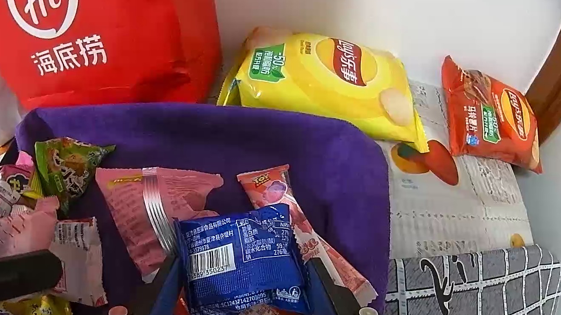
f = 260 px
If y grows downward from the top of the photo, does the pink packet near (185,191) have a bigger y than the blue snack packet near (243,254)? no
Which direction of camera yaw, right or left, would take the pink packet near (185,191) farther from the middle of the image? right
In a y-up frame laid over the photo, is the y component of the offset vector from the pink packet near (185,191) toward the blue snack packet near (243,254) positive or negative? negative
